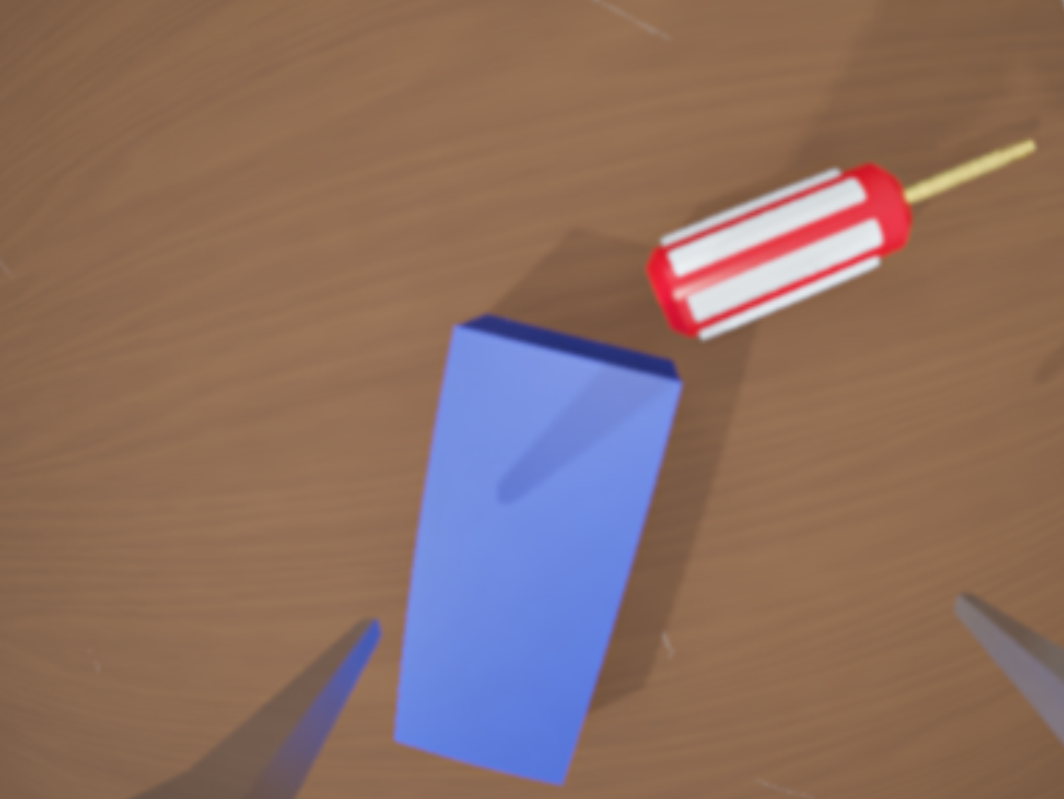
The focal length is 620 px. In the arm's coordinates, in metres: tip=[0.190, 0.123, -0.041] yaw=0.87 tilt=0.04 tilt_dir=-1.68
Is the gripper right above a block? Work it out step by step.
Block: pixel (526, 540)
Spot straight below the gripper: (666, 522)
Offset right in the picture: about -0.028 m
Offset up in the picture: about 0.007 m, ignoring height (the point only appears below the landing spot because of the viewpoint)
Picture right, in the arm's axes = (cos(yaw), sin(yaw)) = (cos(0.87), sin(0.87)) = (0.645, 0.764)
Picture up, in the arm's axes = (-sin(yaw), cos(yaw)) = (-0.764, 0.645)
Move = offset right * picture right + offset up * picture up = -0.028 * (0.645, 0.764) + 0.007 * (-0.764, 0.645) = (-0.023, -0.017) m
Goal = tip + move = (0.190, 0.123) + (-0.023, -0.017) = (0.167, 0.106) m
Distance to move = sqrt((-0.023)^2 + (-0.017)^2) = 0.029 m
Lined up (within 0.02 m)? 0.029 >= 0.02, so no
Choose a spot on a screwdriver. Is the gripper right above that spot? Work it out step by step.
Screwdriver: pixel (794, 241)
Spot straight below the gripper: (666, 522)
Offset right in the picture: about 0.024 m
Offset up in the picture: about 0.065 m
Picture right, in the arm's axes = (cos(yaw), sin(yaw)) = (cos(0.87), sin(0.87)) = (0.645, 0.764)
Picture up, in the arm's axes = (-sin(yaw), cos(yaw)) = (-0.764, 0.645)
Move = offset right * picture right + offset up * picture up = 0.024 * (0.645, 0.764) + 0.065 * (-0.764, 0.645) = (-0.034, 0.060) m
Goal = tip + move = (0.190, 0.123) + (-0.034, 0.060) = (0.156, 0.183) m
Distance to move = sqrt((-0.034)^2 + 0.060^2) = 0.069 m
Lined up (within 0.02 m)? 0.069 >= 0.02, so no
